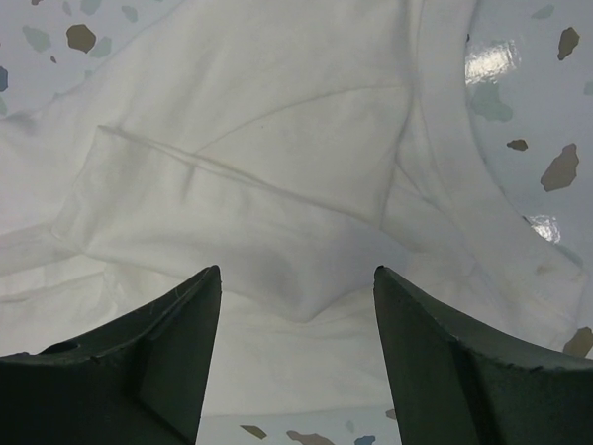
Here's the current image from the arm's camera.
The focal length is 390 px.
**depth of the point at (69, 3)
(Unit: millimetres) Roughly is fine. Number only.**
233

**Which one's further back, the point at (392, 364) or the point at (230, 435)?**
point at (230, 435)

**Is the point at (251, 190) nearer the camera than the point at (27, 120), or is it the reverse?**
point at (251, 190)

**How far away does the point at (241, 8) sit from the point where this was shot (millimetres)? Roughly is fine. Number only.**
188

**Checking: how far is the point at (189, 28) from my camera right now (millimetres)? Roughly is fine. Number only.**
190

